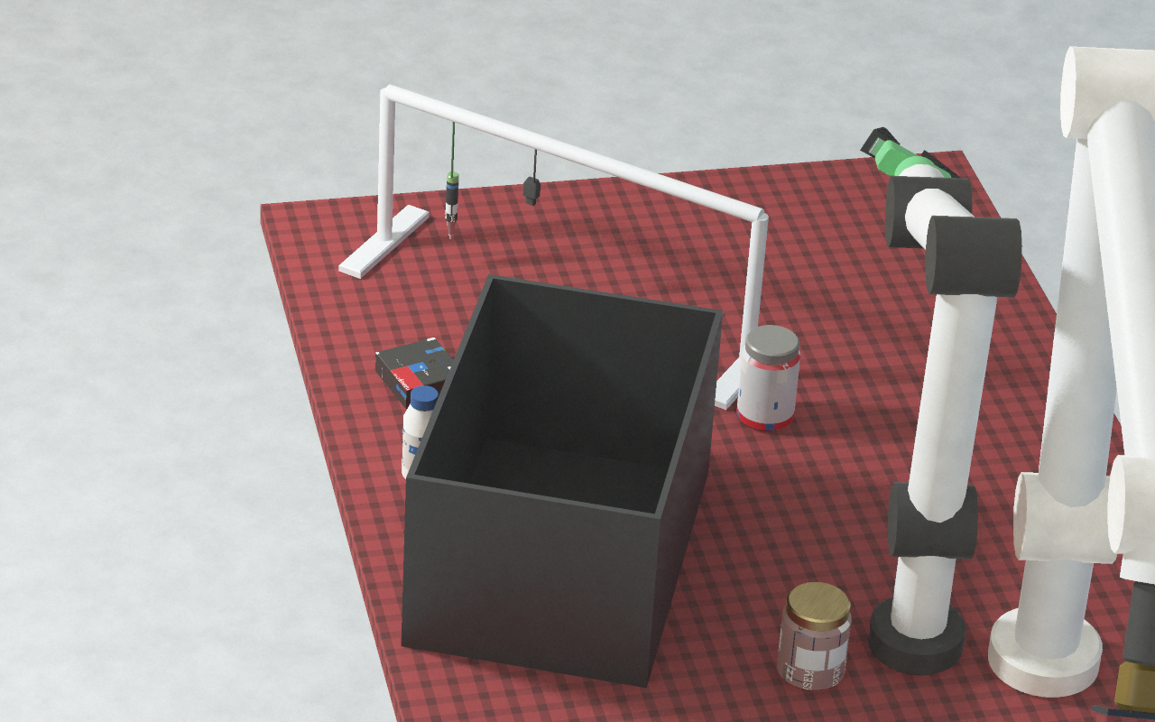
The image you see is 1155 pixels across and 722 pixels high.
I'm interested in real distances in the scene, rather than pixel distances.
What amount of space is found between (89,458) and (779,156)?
56.93 inches

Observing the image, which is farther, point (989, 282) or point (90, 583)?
point (90, 583)

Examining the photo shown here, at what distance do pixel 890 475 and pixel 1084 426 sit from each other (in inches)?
18.74

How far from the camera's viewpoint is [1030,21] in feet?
21.75

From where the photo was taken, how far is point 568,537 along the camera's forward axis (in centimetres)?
357.3

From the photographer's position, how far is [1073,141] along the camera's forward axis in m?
6.28

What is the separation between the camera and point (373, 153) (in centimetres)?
613.1

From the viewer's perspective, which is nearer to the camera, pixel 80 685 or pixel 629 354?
pixel 629 354

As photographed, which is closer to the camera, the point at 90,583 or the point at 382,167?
the point at 382,167

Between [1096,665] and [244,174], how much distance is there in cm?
268.6

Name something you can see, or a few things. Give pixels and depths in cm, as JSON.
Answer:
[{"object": "marker", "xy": [451, 201], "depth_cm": 422.2}]

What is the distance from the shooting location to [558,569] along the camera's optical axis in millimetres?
3599

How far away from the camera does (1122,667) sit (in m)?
3.21

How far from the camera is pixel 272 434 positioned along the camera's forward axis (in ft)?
17.90

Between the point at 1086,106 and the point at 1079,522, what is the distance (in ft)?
1.46

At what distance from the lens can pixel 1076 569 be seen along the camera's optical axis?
361.5 centimetres

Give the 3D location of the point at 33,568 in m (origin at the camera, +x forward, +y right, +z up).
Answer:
(5.161, -0.788, -0.300)

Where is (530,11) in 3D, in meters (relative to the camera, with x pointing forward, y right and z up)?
(6.563, -0.087, 0.645)
